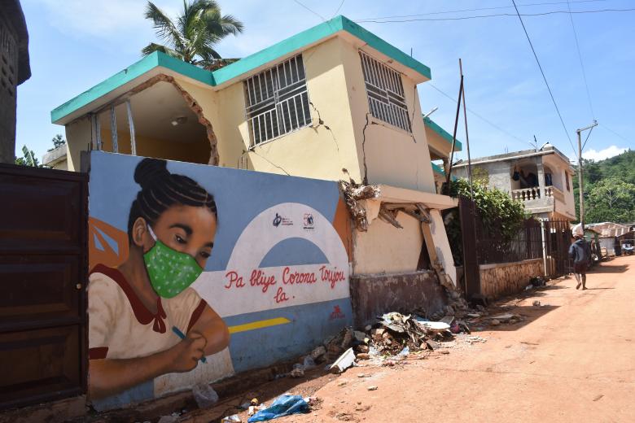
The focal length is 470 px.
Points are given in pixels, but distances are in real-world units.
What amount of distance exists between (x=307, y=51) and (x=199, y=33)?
477 inches

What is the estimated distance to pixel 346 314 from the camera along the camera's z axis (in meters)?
7.50

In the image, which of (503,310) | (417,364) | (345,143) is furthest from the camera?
(503,310)

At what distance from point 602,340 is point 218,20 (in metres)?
18.6

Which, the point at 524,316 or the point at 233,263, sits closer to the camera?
the point at 233,263

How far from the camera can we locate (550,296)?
13.0 meters

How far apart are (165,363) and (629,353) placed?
5525mm

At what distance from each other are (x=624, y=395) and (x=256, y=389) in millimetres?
3698

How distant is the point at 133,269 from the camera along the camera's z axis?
4.75m

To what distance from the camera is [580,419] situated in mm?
3730

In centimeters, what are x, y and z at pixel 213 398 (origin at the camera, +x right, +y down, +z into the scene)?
(-109, 196, 498)

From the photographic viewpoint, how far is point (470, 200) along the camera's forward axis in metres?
12.3

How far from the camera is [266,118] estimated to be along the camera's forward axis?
9594 mm

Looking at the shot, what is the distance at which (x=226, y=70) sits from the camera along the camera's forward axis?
9.84 metres

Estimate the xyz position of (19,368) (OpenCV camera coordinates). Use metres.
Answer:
(-2.41, 1.27, 3.83)

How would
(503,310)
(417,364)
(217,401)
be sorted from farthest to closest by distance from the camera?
1. (503,310)
2. (417,364)
3. (217,401)

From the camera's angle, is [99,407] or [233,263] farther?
[233,263]

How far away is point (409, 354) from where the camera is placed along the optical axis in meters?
6.61

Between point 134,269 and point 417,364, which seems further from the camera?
point 417,364

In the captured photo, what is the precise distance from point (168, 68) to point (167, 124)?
2.84m

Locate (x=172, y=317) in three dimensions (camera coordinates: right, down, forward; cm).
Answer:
(-154, 113, 505)

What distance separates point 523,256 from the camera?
54.3 ft

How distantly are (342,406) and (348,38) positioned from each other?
6540mm
